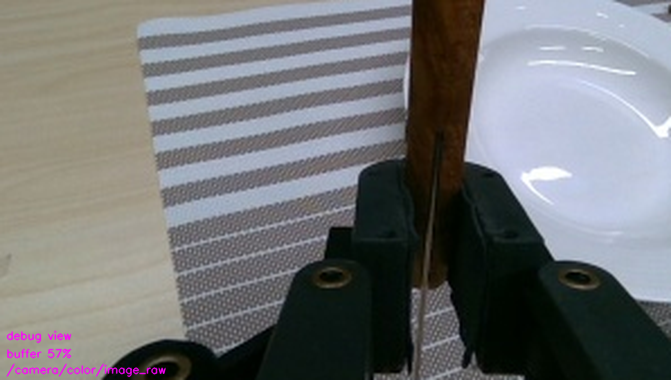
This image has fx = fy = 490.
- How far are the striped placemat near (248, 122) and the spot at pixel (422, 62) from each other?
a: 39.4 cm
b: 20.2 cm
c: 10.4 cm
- b: 20.2 cm
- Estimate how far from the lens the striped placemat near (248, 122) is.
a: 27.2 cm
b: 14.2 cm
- a: 27.2 cm
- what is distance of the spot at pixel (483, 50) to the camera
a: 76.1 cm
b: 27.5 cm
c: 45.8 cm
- b: 27.5 cm
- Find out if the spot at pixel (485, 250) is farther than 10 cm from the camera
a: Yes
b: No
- b: No
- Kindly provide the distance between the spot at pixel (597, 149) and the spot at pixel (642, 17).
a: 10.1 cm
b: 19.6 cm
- a: 10.1 cm
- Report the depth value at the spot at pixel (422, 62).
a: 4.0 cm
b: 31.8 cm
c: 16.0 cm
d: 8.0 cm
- d: 8.0 cm
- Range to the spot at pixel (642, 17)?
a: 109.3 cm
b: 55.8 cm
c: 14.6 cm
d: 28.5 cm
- d: 28.5 cm
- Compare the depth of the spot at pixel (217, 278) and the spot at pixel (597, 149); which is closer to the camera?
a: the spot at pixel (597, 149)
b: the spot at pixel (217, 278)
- b: the spot at pixel (217, 278)
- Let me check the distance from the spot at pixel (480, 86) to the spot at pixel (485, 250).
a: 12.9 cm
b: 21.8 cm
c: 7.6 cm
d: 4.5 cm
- b: 21.8 cm
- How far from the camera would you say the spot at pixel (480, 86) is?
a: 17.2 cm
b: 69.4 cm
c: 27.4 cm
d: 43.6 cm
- c: 27.4 cm
